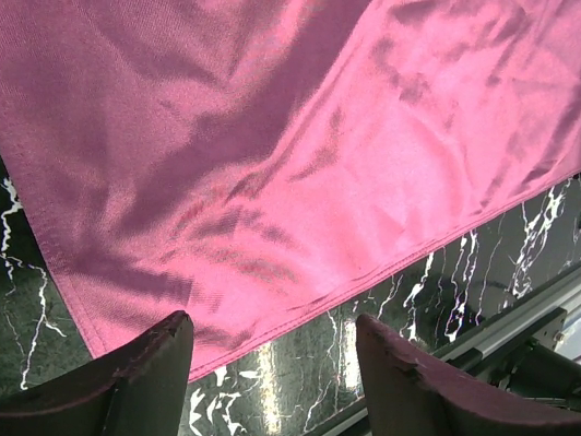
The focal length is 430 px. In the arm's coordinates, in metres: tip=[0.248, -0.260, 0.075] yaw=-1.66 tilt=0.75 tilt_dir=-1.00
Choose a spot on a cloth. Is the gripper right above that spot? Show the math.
Cloth: at (235, 163)
Going straight down, the gripper lands at: (195, 259)
Error right in the picture ≈ 0.021 m
Error up in the picture ≈ 0.041 m
Picture right, in the arm's axes = (cos(yaw), sin(yaw)) = (cos(-1.66), sin(-1.66)) = (-0.089, -0.996)
Picture up, in the arm's axes = (-sin(yaw), cos(yaw)) = (0.996, -0.089)
Move = error right · picture right + error up · picture up = 0.021 · (-0.089, -0.996) + 0.041 · (0.996, -0.089) = (0.039, -0.025) m
New position = tip + move = (0.248, -0.260) + (0.039, -0.025) = (0.287, -0.285) m
Length of the move = √(0.039² + (-0.025)²) = 0.046 m
Lined up (within 0.02 m)? 0.046 ≥ 0.02, so no
